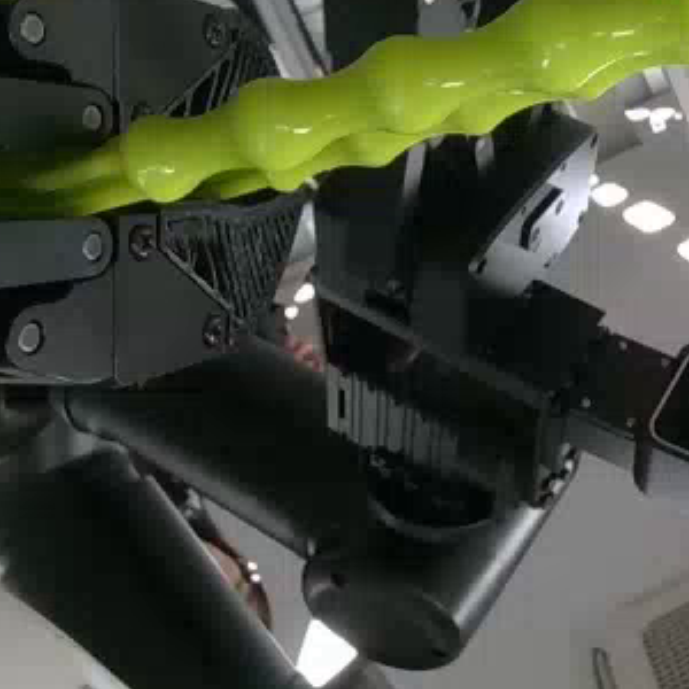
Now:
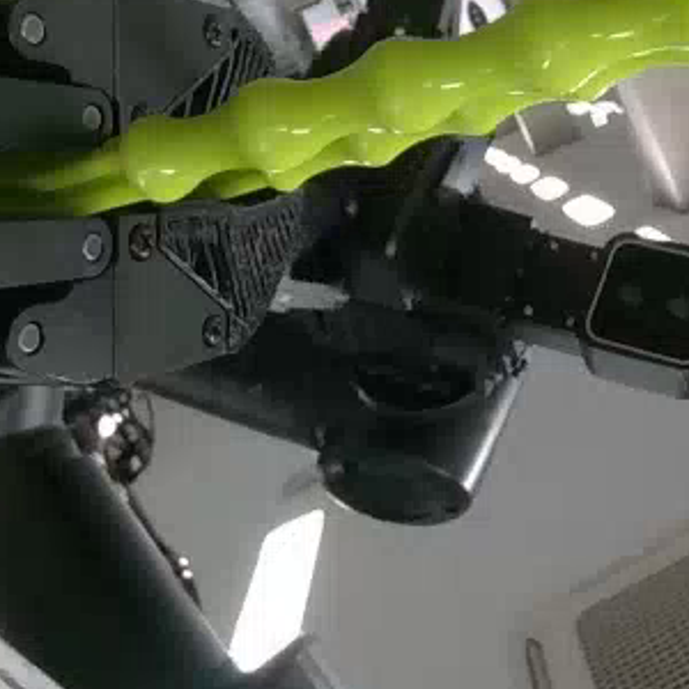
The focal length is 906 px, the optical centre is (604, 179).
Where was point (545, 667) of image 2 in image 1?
[612, 677]
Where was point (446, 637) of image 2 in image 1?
[513, 645]
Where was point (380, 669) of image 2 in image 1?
[447, 676]
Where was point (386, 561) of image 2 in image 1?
hidden
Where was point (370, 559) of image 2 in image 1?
hidden
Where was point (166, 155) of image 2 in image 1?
moved
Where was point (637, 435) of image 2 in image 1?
out of view
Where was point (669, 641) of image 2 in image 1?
out of view
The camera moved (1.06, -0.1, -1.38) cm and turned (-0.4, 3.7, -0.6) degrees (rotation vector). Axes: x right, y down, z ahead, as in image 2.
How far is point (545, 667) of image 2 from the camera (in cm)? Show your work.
Match in image 1: (612, 677)
Lens distortion: small
With the camera's turn undone = (612, 677) rotated by (0.4, -3.7, 0.6) degrees = (548, 669)
Shift in x = 548 - 545 = 3 px, too small to triangulate
Depth by eye: about 233.7 cm
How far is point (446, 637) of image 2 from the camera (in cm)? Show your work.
Match in image 1: (513, 645)
Lens distortion: small
With the camera's turn undone = (513, 645) rotated by (0.4, -3.7, 0.6) degrees = (449, 640)
Shift in x = 449 - 446 = 3 px, too small to triangulate
Depth by eye: about 263.9 cm
